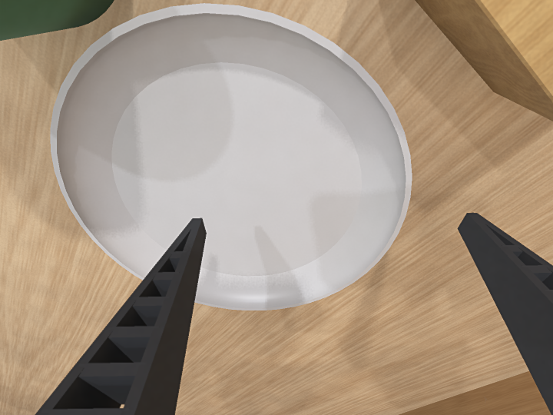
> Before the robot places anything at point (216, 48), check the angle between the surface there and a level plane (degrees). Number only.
27
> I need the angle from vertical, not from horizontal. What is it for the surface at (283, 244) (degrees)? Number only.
90
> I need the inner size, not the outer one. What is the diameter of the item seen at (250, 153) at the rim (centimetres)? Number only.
13.6
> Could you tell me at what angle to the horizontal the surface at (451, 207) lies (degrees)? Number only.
0
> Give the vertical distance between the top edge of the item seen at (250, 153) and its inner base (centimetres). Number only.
1.1
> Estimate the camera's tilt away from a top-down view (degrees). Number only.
37
